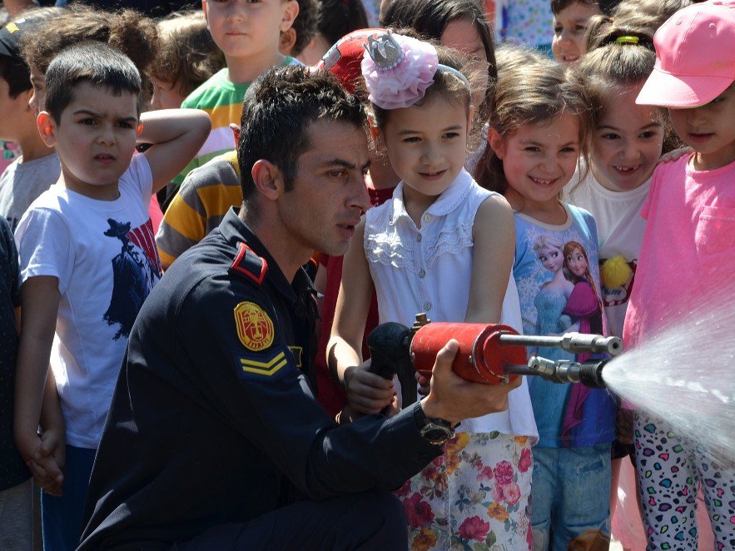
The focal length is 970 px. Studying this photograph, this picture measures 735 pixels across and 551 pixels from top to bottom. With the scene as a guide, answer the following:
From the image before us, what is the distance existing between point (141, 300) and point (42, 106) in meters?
1.13

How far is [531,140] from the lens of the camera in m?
3.75

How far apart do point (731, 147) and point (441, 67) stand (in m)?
1.10

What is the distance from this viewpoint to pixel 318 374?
367cm

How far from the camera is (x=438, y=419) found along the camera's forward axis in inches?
103

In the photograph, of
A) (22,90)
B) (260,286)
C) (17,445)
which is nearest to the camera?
(260,286)

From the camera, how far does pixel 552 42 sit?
672 centimetres

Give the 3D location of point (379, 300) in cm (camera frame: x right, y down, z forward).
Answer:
(4, 9, 350)

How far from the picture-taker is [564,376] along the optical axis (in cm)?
236

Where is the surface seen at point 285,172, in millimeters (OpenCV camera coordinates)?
(-262, -330, 3125)

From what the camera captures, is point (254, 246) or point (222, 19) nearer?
point (254, 246)

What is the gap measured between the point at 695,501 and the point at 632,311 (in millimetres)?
732

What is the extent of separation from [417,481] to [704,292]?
3.95 ft

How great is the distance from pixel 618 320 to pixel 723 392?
2.05 feet

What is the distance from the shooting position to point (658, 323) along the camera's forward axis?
350 centimetres

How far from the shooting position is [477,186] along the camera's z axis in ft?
11.2

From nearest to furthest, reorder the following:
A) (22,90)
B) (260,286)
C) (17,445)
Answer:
(260,286) < (17,445) < (22,90)

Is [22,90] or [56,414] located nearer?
[56,414]

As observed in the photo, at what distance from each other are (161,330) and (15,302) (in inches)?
40.5

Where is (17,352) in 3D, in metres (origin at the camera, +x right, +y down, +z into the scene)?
(-1.28, 0.28, 3.57)

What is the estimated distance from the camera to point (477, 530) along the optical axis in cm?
323

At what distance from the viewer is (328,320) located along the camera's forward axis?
12.4 ft
